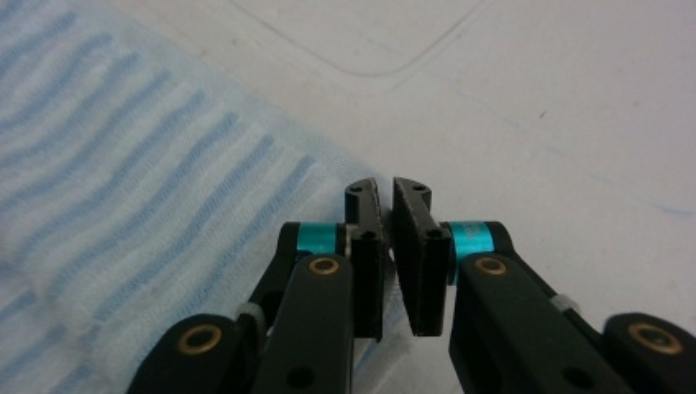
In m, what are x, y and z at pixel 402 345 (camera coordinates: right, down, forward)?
(0.018, 0.048, 0.114)

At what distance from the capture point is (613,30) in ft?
0.55

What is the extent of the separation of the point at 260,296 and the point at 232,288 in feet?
0.20

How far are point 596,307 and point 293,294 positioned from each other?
108 millimetres

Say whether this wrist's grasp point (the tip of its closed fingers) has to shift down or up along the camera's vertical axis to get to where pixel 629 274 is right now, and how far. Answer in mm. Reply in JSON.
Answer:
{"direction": "down", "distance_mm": 20}

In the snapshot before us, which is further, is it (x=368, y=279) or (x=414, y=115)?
(x=414, y=115)

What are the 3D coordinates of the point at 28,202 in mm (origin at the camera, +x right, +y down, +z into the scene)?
(-128, 3, 142)

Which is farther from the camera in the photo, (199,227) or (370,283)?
(199,227)

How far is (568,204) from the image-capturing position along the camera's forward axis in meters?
0.13

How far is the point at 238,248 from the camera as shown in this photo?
13.1 centimetres

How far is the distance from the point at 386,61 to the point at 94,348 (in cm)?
16.1

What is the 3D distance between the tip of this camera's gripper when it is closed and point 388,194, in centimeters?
2.4

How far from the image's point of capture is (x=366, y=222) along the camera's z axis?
8.3 cm

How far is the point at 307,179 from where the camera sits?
142 mm

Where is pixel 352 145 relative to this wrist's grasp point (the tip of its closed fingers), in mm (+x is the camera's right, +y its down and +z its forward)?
(-7, -28, 35)

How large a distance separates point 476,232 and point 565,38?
142 mm

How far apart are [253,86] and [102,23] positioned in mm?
101

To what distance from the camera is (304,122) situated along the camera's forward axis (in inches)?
6.07

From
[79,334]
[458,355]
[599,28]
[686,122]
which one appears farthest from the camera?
[599,28]

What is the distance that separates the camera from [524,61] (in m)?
0.16

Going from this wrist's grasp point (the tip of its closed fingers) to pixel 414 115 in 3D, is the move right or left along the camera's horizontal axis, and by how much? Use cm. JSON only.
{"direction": "right", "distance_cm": 2.0}

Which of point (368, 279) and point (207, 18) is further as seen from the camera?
point (207, 18)

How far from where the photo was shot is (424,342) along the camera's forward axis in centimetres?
11.4

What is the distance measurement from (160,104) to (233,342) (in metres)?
0.14

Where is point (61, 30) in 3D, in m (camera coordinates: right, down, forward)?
(-0.152, -0.089, 0.189)

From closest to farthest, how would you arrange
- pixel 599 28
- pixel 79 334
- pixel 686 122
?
pixel 79 334, pixel 686 122, pixel 599 28

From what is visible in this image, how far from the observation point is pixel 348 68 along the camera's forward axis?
0.546 feet
